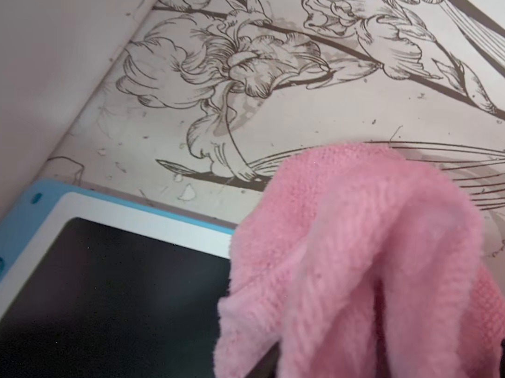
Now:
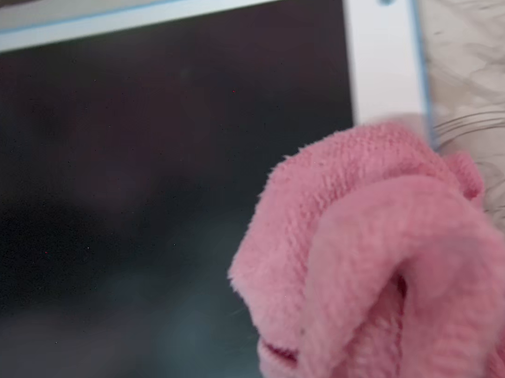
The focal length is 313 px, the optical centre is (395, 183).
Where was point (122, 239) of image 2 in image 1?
out of view
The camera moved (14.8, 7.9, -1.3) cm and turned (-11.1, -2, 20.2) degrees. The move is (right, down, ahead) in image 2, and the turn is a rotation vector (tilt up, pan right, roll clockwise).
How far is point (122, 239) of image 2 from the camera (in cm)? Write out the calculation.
Same point in image 1: out of view, so can't triangulate
Depth ≈ 12.5 cm
